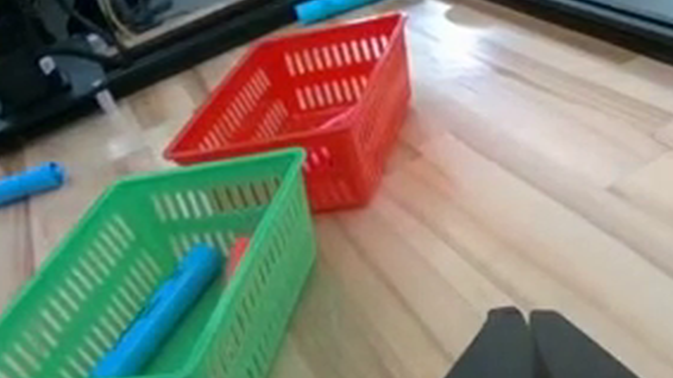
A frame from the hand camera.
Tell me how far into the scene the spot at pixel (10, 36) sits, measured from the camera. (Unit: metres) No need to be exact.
Around 0.70 metres.
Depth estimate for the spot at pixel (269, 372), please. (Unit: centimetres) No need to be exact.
Approximately 34 centimetres.
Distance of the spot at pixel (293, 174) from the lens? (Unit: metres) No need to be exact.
Maybe 0.37 metres.
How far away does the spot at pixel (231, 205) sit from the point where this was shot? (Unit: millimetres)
Its depth is about 413 millimetres.
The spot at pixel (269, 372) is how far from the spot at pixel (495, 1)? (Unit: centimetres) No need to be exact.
Just about 41 centimetres.
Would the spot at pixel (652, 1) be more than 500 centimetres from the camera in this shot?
no
